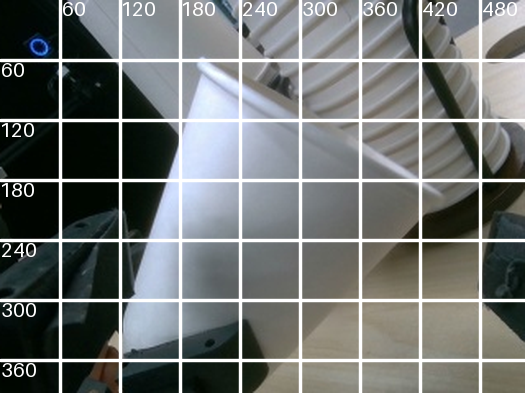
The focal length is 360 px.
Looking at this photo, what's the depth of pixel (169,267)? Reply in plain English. Close to 11.2 cm.
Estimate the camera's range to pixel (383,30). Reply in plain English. Around 16.3 cm.
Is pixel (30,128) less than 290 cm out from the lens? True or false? true
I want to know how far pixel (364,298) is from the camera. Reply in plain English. Looks like 22.5 cm.
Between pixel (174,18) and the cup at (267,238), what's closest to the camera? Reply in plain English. Looks like the cup at (267,238).
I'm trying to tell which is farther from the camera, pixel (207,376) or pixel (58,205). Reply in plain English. That would be pixel (58,205).
